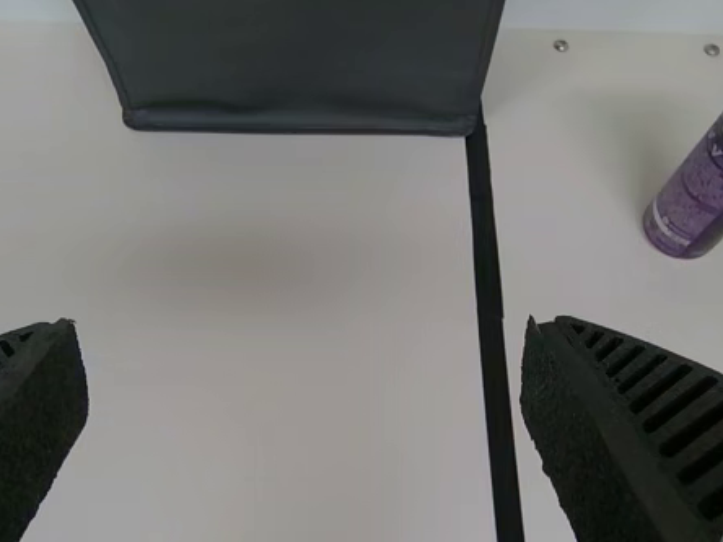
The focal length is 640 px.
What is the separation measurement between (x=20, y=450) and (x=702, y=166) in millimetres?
451

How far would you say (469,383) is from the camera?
1.472 ft

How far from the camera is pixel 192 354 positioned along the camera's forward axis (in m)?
0.452

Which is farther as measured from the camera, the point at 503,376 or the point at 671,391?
the point at 503,376

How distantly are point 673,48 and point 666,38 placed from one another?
0.042 feet

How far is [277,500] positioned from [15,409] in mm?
345

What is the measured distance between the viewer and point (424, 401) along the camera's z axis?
0.441 metres

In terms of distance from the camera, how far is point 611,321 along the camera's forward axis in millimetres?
475

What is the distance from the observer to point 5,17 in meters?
0.593

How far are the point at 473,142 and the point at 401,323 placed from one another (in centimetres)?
17.9

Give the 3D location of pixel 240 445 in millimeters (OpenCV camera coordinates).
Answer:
(-81, 117, 423)

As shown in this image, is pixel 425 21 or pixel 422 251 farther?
pixel 422 251

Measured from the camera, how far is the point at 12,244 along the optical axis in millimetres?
488

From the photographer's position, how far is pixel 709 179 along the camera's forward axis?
1.405ft

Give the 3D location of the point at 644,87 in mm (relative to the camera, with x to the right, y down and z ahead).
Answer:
(253, -165, 581)

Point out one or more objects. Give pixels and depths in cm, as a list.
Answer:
- purple can [715,191]: 42.9 cm
- table [285,231]: 50.1 cm
- dark bag [302,43]: 47.0 cm

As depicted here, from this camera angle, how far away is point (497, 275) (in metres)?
0.489

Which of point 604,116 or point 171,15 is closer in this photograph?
point 171,15
